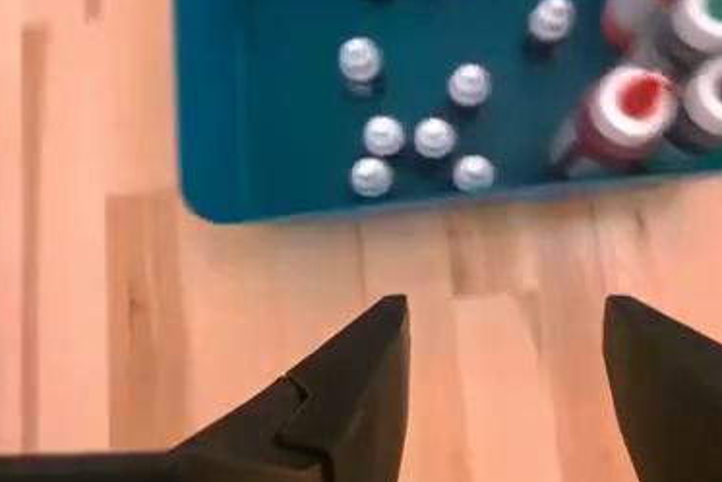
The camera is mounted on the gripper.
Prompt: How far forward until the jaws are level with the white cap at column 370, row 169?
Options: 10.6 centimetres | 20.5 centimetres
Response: 20.5 centimetres

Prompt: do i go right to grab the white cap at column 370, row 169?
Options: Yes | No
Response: No

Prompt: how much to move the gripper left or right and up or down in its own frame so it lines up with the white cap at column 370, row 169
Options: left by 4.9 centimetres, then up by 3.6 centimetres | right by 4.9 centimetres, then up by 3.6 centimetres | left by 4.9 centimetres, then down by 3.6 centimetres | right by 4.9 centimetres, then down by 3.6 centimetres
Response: left by 4.9 centimetres, then down by 3.6 centimetres

